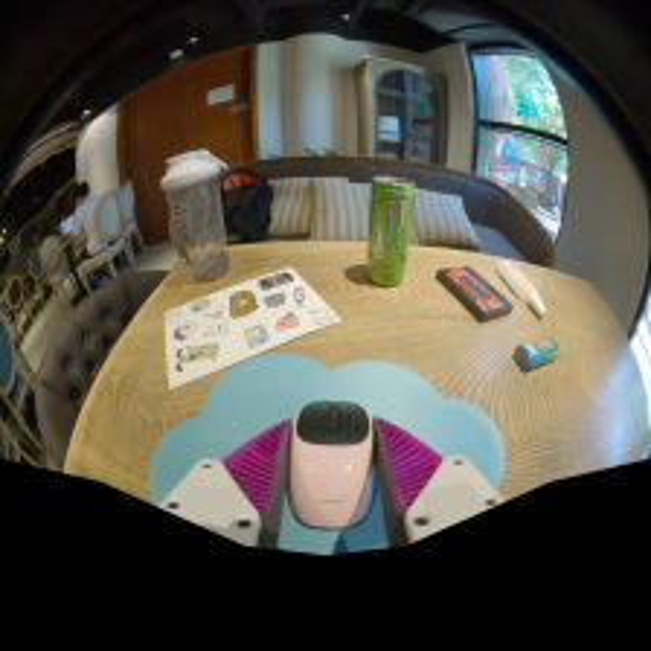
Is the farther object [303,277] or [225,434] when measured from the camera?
[303,277]

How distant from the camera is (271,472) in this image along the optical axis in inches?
3.70

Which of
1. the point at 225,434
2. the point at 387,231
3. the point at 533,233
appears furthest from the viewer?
the point at 533,233

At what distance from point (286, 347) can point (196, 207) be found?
0.793 feet

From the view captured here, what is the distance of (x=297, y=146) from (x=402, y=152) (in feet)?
3.44

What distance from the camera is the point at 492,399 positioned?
213 mm

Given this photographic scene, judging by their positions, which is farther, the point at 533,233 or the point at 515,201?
the point at 515,201

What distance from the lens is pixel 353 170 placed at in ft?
3.93

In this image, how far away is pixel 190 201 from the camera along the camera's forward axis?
0.29 m

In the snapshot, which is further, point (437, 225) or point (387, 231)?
point (437, 225)

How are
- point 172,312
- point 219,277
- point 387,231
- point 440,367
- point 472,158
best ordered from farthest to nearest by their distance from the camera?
point 472,158 > point 219,277 > point 172,312 > point 387,231 > point 440,367

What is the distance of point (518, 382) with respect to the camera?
224 millimetres

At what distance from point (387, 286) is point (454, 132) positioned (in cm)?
245.5

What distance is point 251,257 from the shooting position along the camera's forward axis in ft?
1.47

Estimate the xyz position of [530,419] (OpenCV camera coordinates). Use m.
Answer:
(0.216, 0.101, 0.186)

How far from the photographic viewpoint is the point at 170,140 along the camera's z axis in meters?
1.91

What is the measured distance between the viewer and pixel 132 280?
0.56 metres

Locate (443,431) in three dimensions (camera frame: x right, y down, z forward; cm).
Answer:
(10.3, 9.4, 19.2)

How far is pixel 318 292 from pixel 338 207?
0.81m

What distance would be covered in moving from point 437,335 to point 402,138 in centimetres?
241.8

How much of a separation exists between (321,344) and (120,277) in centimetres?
67.3

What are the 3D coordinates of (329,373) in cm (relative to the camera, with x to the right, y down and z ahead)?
(0.4, 4.8, 24.7)

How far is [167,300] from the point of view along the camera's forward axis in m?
0.36
